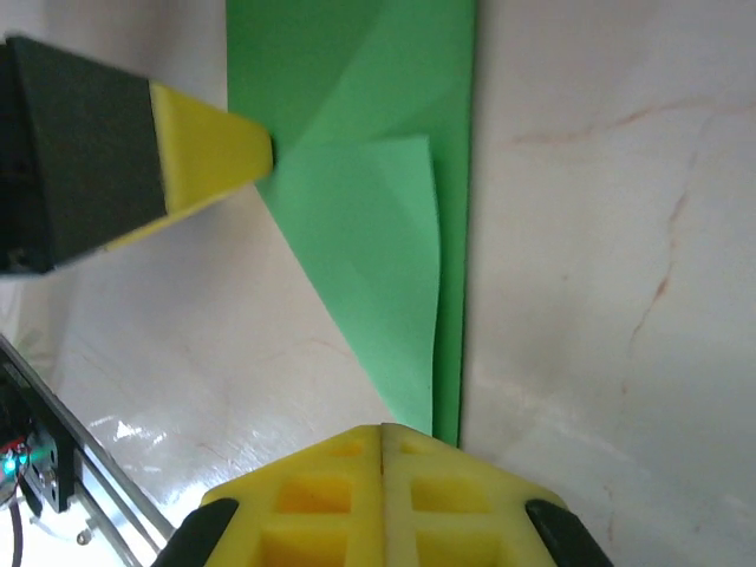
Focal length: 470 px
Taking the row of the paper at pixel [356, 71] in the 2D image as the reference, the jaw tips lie below it.
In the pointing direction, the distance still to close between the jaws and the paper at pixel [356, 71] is 7.3 cm.
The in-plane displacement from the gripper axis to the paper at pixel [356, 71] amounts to 0.8 cm left and 6.7 cm up.
